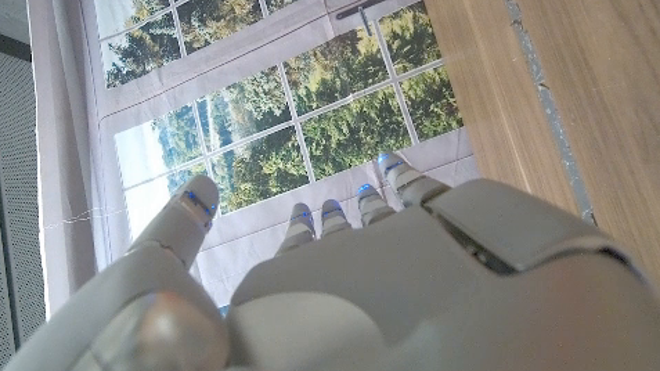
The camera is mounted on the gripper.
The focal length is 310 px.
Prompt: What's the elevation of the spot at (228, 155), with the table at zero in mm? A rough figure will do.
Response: around 434 millimetres

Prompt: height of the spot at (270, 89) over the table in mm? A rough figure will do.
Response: around 321 millimetres

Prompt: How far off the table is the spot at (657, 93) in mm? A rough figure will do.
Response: around 0 millimetres

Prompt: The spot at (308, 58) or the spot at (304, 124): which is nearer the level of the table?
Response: the spot at (308, 58)

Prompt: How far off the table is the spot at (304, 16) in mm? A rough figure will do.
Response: around 219 millimetres

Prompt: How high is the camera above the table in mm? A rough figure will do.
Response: around 153 millimetres

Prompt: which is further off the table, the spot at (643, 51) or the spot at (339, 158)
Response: the spot at (339, 158)

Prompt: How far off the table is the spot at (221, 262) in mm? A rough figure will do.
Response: around 489 millimetres

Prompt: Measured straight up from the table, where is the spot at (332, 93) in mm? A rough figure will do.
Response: around 204 millimetres

